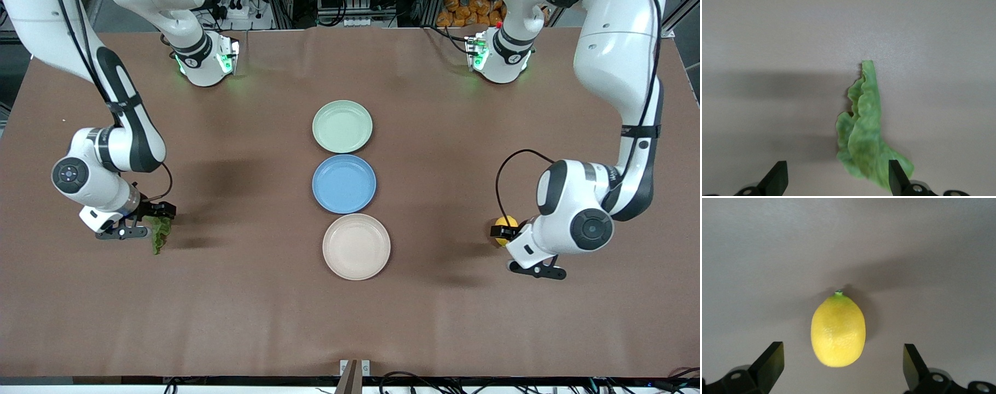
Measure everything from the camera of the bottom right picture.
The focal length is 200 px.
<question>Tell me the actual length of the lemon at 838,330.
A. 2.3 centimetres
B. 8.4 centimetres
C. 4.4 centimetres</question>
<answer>B</answer>
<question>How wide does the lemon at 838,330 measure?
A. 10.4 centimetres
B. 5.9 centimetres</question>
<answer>B</answer>
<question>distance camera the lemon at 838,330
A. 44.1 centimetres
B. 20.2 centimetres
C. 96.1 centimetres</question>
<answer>B</answer>
